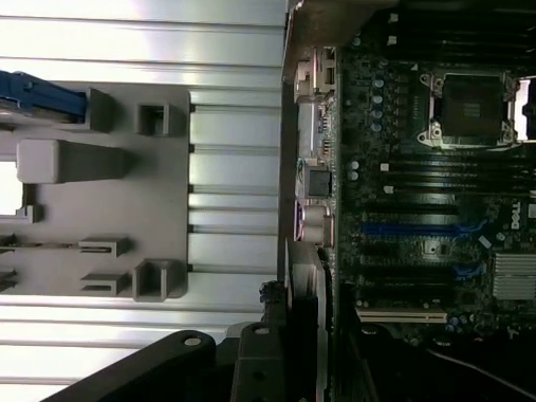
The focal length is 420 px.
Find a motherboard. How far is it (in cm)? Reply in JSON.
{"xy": [469, 136], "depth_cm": 39.4}
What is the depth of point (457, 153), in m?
0.395
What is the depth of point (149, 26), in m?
0.406
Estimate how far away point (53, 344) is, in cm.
41.7
